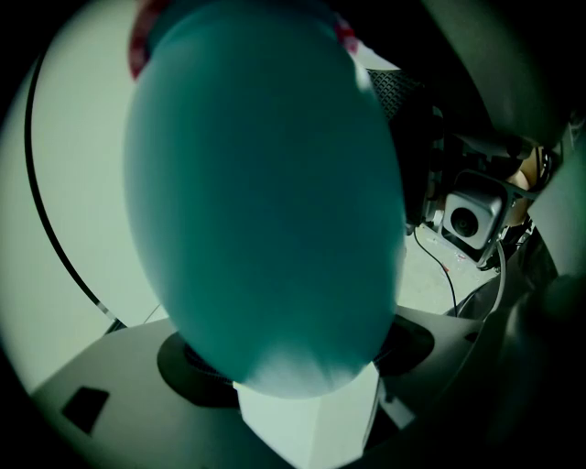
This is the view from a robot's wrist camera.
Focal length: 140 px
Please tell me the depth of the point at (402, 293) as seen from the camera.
45.7 inches
